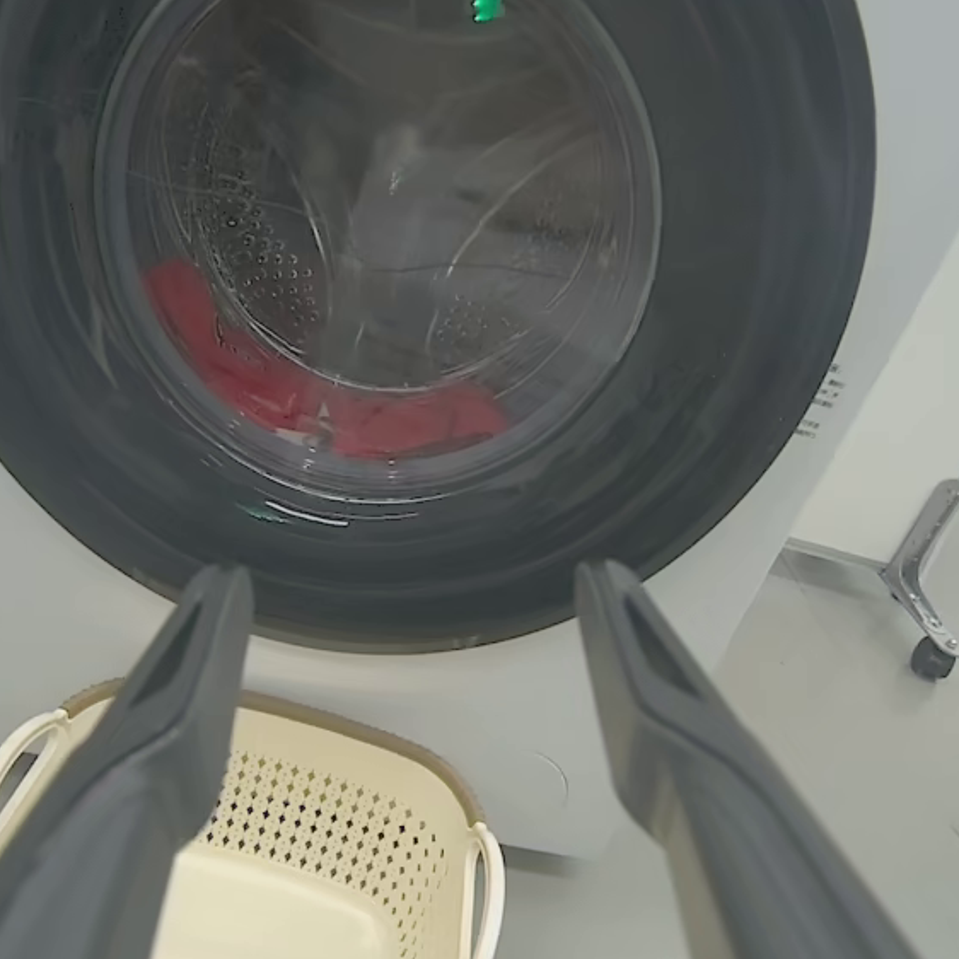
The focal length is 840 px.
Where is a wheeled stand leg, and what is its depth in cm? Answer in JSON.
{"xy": [939, 650], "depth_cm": 102.2}
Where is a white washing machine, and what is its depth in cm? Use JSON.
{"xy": [393, 173], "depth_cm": 43.8}
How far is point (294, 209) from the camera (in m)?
0.45
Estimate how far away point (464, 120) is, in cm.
41.5
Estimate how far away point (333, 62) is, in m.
0.41
